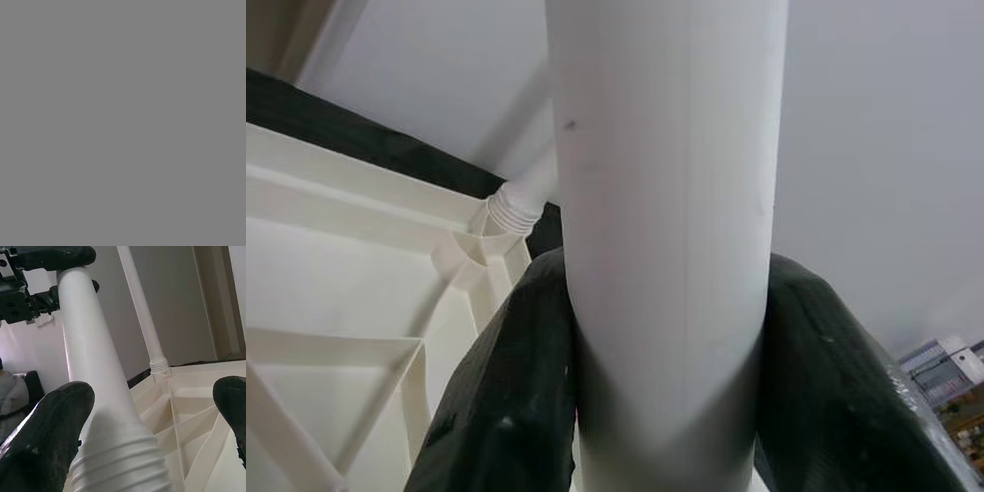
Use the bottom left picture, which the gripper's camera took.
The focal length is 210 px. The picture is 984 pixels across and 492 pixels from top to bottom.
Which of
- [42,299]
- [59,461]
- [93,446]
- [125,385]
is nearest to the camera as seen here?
[59,461]

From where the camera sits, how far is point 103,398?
113 millimetres

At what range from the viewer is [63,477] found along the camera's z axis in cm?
7.2

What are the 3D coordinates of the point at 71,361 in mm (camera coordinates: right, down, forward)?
(-34, -5, 142)

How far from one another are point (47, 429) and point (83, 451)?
1.38 inches

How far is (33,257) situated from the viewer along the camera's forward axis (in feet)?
0.541

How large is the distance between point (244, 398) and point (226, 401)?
1.2 cm

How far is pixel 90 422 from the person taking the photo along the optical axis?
0.102 m

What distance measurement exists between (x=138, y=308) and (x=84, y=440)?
478mm

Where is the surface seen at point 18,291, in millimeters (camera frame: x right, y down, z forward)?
(-76, -57, 159)

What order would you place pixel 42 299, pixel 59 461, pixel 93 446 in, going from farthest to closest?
pixel 42 299 > pixel 93 446 > pixel 59 461

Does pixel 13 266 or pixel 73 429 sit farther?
pixel 13 266

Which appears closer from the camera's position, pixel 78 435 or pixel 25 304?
pixel 78 435

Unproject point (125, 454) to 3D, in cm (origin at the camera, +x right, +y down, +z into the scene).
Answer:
(0.1, 3.6, 8.9)

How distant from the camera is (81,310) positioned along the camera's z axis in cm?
15.5

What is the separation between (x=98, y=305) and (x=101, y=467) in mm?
120

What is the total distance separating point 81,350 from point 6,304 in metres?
0.073

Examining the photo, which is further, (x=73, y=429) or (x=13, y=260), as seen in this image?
(x=13, y=260)

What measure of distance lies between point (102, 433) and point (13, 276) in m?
0.138

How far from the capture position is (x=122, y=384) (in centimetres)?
12.7

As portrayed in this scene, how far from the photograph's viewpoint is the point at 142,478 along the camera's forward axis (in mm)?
84

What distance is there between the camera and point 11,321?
167mm

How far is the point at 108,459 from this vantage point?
8.9cm
